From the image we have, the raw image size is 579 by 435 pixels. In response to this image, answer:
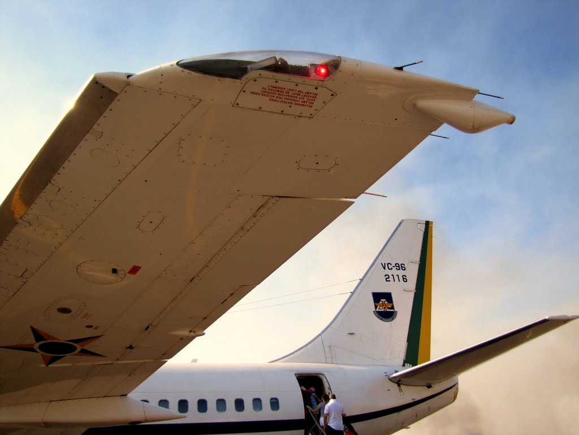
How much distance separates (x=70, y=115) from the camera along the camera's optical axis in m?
3.18

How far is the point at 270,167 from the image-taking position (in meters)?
3.83

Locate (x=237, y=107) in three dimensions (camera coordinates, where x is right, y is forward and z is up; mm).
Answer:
(-347, 3311, 725)

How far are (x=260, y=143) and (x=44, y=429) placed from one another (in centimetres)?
599

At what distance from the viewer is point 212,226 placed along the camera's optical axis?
14.2 feet

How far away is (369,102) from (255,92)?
79 cm

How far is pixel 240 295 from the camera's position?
5.31 metres

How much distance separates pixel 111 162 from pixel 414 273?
40.1ft

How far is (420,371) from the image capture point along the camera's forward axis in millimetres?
10875

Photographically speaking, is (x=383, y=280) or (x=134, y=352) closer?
(x=134, y=352)

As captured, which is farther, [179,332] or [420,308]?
[420,308]

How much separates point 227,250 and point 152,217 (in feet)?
2.81

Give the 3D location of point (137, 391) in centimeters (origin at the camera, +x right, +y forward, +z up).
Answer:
(-280, 918, -320)

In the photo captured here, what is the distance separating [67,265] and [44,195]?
3.14ft

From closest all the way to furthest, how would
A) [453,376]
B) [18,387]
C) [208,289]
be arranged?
[208,289], [18,387], [453,376]

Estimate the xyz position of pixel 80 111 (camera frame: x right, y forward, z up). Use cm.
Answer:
(-133, 317, 67)

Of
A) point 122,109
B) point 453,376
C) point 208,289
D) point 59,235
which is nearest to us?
point 122,109

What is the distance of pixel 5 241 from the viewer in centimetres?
391

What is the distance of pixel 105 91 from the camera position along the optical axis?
3.11 m

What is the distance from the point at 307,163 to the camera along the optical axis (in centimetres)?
384

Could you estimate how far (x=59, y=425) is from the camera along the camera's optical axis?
6551 millimetres

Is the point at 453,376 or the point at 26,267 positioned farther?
the point at 453,376

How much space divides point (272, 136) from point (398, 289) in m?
11.4
